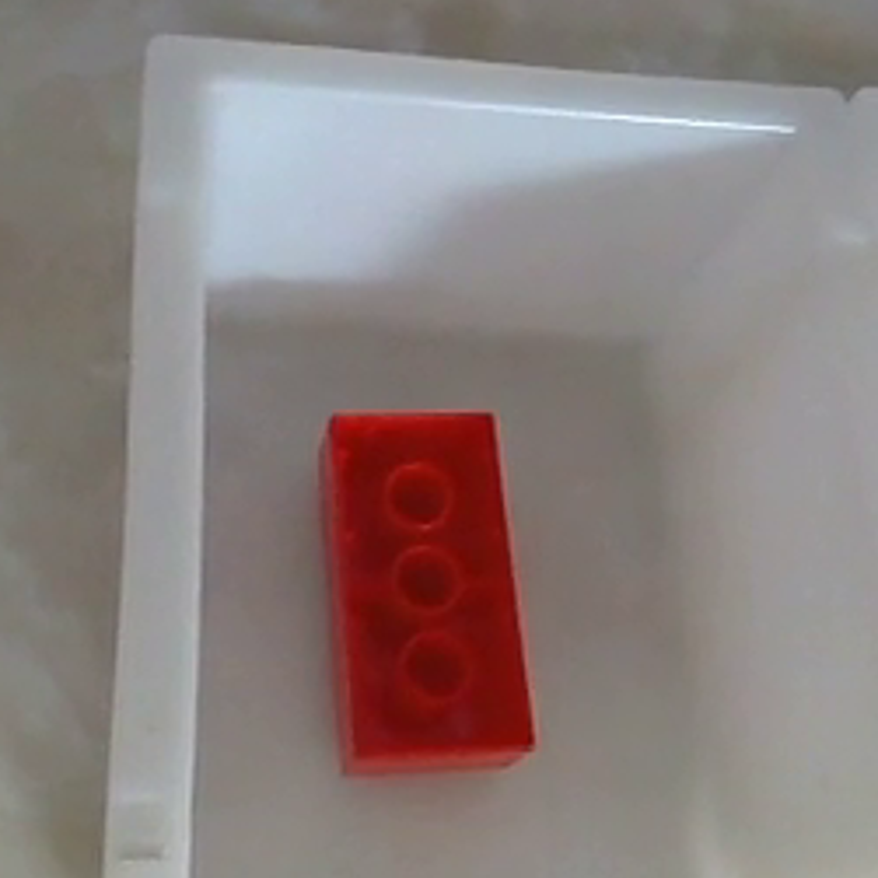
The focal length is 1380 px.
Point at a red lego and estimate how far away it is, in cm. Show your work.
Position in the image: (432, 669)
Endpoints: (413, 412), (439, 768)
Size in pixels = sqrt((439 - 413)^2 + (768 - 412)^2) = 357 px
True size: about 6.5 cm
Depth = focal length * true size / size in pixels = 1380 * 6.5 / 357 = 25.1 cm
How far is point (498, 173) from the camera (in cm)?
24.3
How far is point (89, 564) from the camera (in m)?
0.264
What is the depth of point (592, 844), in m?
0.255
